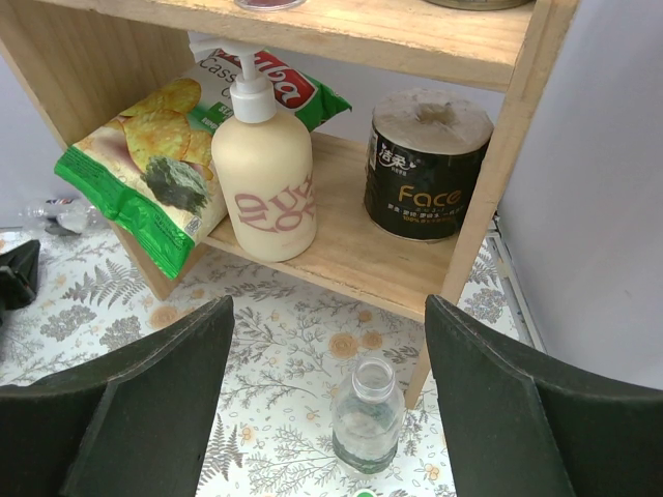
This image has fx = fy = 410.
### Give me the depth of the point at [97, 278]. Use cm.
Depth: 63.4 cm.

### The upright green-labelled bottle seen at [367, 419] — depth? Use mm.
Estimated at 316 mm.

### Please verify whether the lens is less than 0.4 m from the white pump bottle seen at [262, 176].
yes

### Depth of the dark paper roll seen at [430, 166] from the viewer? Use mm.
322 mm or so.

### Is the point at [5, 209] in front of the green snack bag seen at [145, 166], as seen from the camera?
no

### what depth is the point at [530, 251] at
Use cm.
I'd say 62.1 cm.

